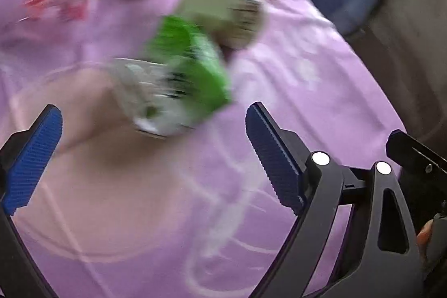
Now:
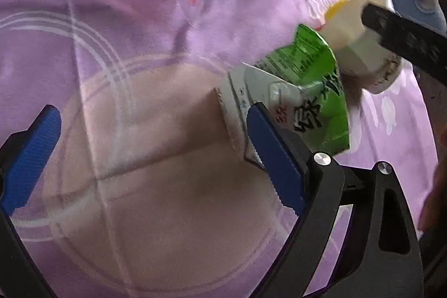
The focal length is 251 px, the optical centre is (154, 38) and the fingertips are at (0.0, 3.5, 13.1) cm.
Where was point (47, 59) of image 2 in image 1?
out of view
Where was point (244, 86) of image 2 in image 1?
[127, 75]
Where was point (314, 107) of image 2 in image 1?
[181, 76]
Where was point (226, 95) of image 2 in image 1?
[118, 86]
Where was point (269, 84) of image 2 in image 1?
[144, 68]
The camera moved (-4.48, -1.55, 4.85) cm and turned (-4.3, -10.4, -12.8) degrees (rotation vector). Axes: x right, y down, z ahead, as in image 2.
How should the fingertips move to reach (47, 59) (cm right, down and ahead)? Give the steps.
In image 1: out of view, so can't triangulate
Depth by eye: about 15.4 cm
Right of the camera: about -7.1 cm
Down from the camera: about 1.3 cm
From the fingertips = (right, down, depth) - fingertips = (-7.1, 1.3, 15.4) - (0.0, 3.5, 13.1) = (-7.1, -2.2, 2.3) cm
Is that point where the fingertips would close? no
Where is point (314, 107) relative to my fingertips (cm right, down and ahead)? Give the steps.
In image 1: (181, 76)
Lens distortion: too large to triangulate
Depth by eye: about 11.3 cm
Right of the camera: about 8.7 cm
Down from the camera: about 3.8 cm
From the fingertips = (right, down, depth) - fingertips = (8.7, 3.8, 11.3) - (0.0, 3.5, 13.1) = (8.7, 0.3, -1.8) cm
Is that point where the fingertips would close? no
